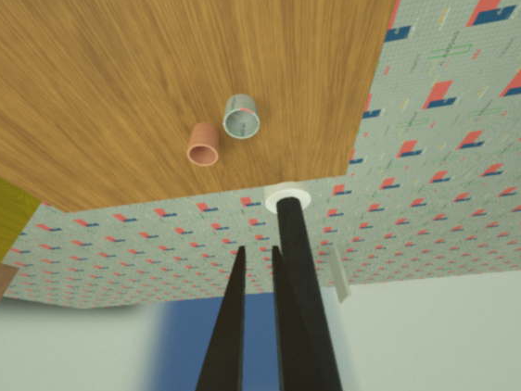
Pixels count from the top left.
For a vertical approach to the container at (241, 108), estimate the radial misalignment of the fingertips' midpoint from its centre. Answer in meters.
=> 0.05
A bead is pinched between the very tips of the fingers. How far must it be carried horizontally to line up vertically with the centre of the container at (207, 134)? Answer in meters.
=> 0.10
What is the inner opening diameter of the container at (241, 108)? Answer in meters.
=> 0.04
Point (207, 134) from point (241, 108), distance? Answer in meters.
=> 0.06
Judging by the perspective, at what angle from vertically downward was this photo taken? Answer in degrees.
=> 56
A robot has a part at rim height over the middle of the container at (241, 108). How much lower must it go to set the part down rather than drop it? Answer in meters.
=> 0.03
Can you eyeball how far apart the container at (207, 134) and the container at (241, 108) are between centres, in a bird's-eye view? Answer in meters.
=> 0.06
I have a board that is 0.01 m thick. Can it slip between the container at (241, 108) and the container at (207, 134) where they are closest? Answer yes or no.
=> yes
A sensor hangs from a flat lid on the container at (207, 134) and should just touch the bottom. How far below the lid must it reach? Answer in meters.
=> 0.04
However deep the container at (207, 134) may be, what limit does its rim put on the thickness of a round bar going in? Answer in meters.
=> 0.03
